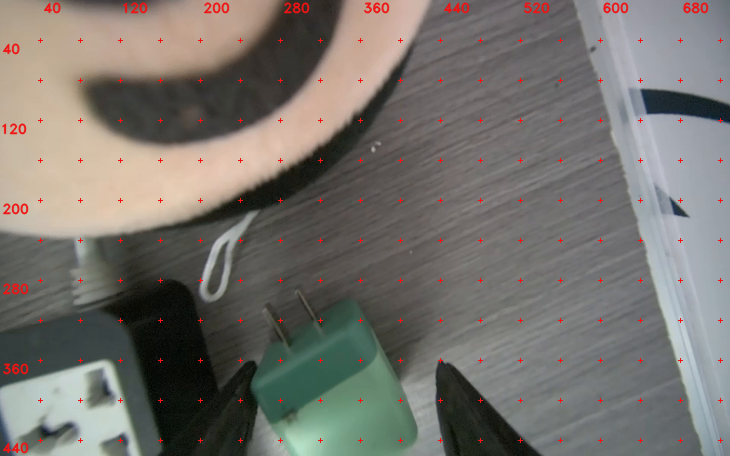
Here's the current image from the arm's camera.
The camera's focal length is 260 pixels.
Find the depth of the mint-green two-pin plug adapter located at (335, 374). Approx. 8.1 centimeters.
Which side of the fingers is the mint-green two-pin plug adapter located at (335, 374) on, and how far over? 0.6 centimeters to the left.
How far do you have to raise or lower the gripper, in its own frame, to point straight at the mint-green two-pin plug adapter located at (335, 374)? 1.3 centimeters up.
